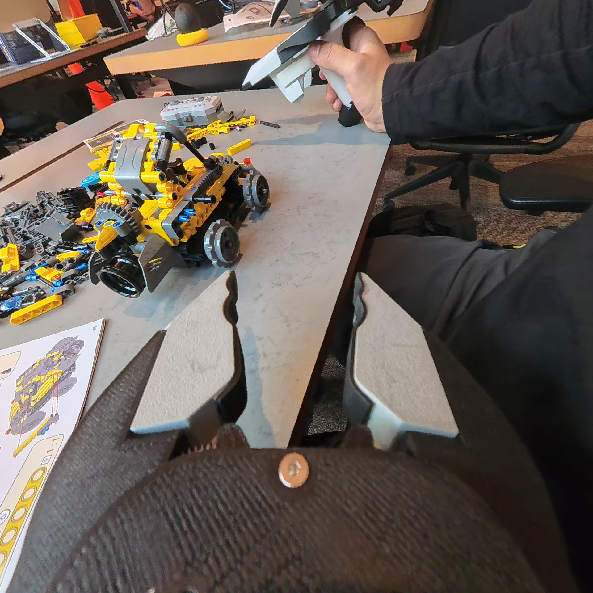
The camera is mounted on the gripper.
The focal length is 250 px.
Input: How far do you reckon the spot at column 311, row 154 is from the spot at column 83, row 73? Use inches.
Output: 81.2 inches.
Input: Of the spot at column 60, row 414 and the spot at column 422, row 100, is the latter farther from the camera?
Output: Yes.
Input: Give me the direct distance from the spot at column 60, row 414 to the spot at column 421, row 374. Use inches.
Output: 8.4 inches.
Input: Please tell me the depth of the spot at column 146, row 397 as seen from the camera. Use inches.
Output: 2.7 inches.
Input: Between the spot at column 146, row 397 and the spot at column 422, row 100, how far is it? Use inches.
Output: 14.4 inches.
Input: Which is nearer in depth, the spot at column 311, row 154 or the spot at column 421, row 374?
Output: The spot at column 421, row 374.
